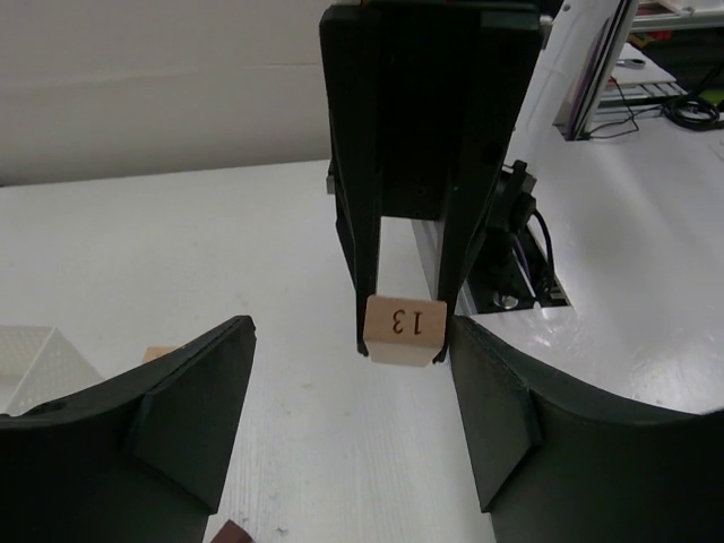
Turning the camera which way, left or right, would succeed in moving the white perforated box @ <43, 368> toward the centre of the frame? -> left
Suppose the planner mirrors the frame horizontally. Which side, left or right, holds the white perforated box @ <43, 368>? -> right
